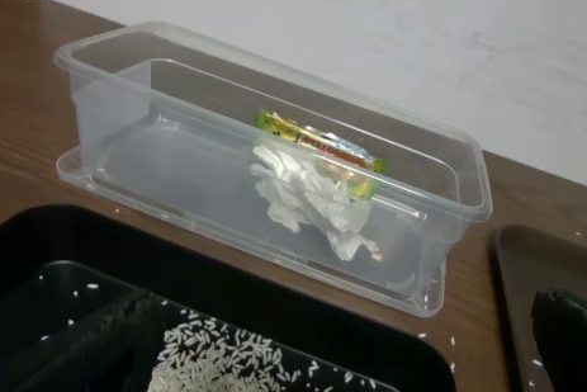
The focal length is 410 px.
The lateral move that lines the hand up with the black tray at (x=60, y=244) is 0.181 meters to the left.
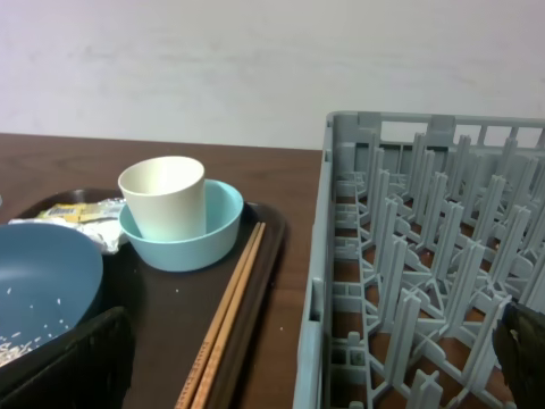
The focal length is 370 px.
The lateral move that lines the hand up with the white cup at (x=161, y=182) is 0.146 meters to the left.
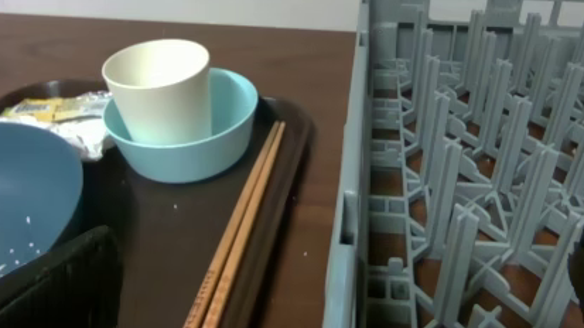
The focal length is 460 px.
The lateral move that lines the hand up with the white cup at (x=156, y=71) is 0.146 meters to the left.
